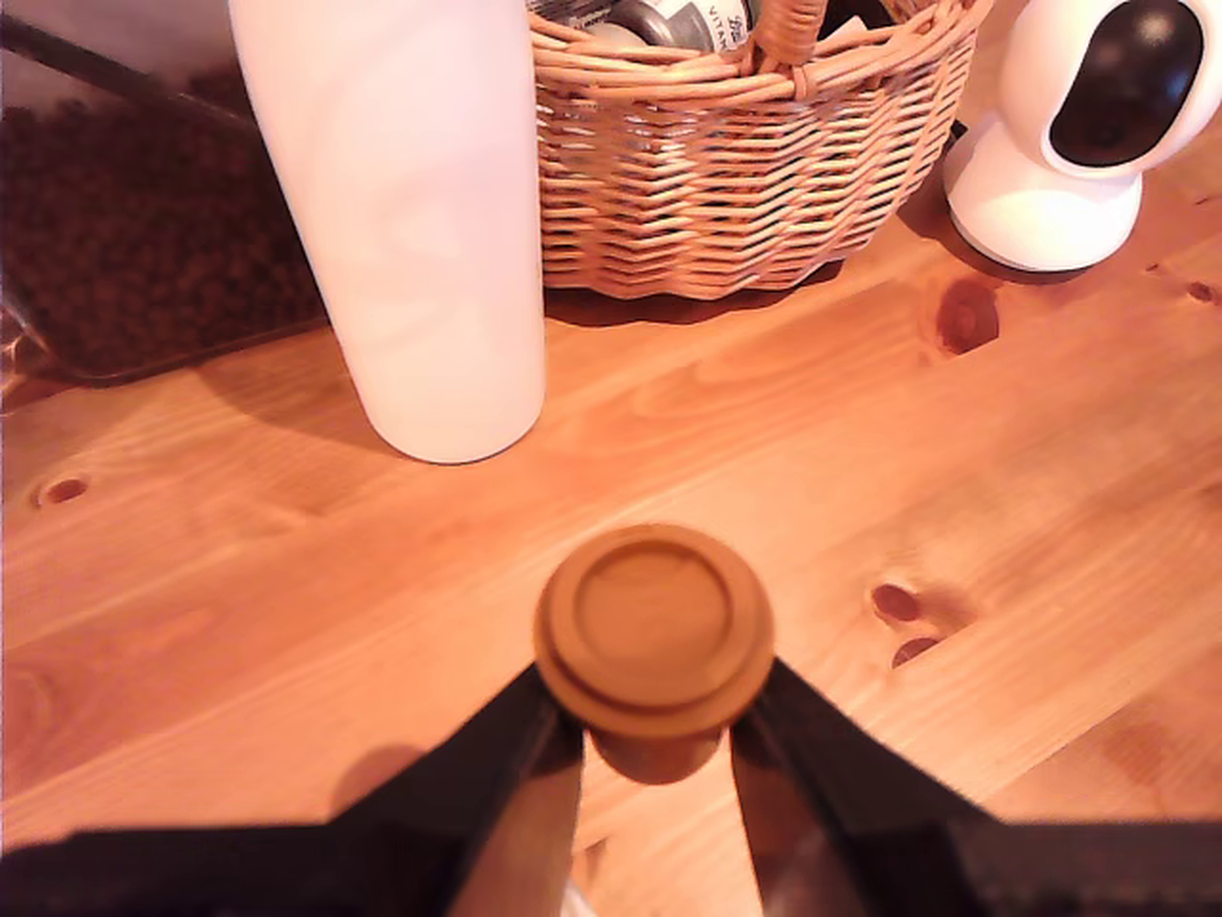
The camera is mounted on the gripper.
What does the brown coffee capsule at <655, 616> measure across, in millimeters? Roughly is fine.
25
